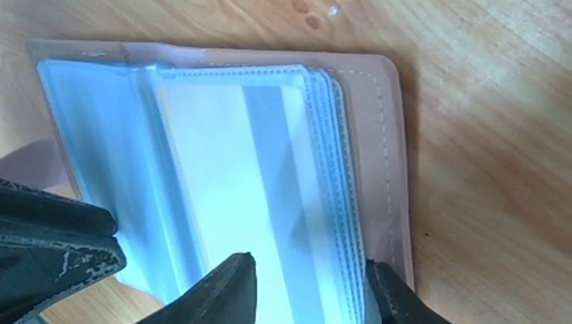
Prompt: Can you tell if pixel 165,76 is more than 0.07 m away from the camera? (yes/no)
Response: Yes

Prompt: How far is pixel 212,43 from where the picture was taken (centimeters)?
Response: 16.6 cm or so.

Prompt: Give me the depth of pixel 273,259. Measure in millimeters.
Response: Somewhere near 171 mm.

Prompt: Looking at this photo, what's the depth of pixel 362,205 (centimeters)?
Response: 14.4 cm.

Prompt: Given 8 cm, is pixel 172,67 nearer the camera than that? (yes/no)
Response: No

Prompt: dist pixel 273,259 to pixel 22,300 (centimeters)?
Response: 9.1 cm

